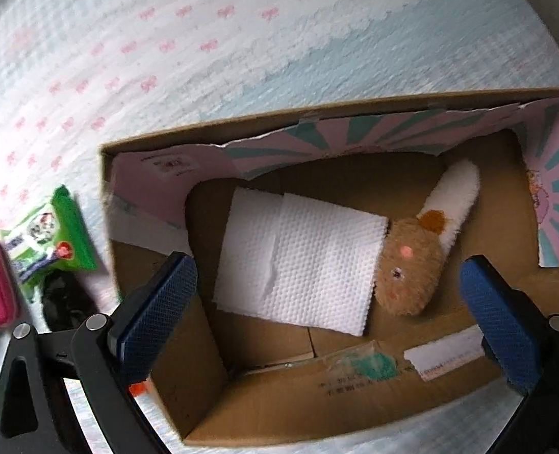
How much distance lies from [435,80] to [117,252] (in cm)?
27.0

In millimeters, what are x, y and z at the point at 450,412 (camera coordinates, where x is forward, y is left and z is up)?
(224, -146, -184)

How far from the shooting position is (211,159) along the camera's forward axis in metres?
0.178

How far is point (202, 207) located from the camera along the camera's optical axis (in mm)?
223

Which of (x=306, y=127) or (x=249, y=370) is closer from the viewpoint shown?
(x=306, y=127)

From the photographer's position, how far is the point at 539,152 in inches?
7.32

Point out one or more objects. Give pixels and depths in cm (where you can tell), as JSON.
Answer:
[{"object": "bedspread", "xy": [278, 8], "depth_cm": 22.5}, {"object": "open cardboard box", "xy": [339, 411], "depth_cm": 15.0}, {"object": "white paper towel", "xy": [299, 263], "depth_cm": 21.9}, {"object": "brown plush toy", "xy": [408, 268], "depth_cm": 20.1}, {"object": "green wipes packet", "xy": [51, 245]}]

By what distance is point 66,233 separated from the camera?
230 millimetres

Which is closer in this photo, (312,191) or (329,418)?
(329,418)

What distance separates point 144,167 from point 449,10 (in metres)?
0.308

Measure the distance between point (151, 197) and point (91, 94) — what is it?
0.475 ft

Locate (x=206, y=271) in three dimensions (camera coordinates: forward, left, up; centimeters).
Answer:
(22.4, 5.3, -3.3)

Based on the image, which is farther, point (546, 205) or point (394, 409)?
point (546, 205)

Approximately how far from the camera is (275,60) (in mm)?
226

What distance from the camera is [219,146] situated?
0.158 metres

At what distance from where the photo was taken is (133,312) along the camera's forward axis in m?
0.081

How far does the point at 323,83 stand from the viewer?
226mm

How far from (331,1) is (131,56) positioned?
0.621 feet
